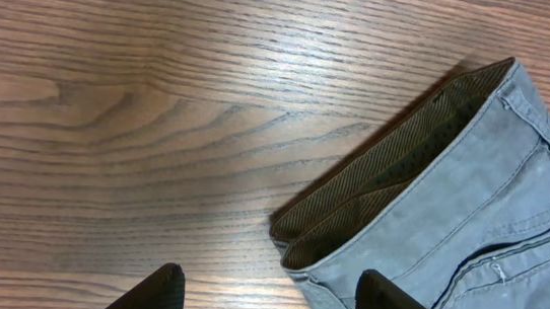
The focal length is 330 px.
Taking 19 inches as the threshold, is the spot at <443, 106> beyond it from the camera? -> Nope
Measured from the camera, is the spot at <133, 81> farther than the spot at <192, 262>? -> Nope
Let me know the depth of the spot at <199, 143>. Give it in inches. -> 8.0 inches
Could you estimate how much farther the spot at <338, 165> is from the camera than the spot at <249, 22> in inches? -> 1.2 inches
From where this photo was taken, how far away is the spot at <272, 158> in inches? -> 8.3 inches
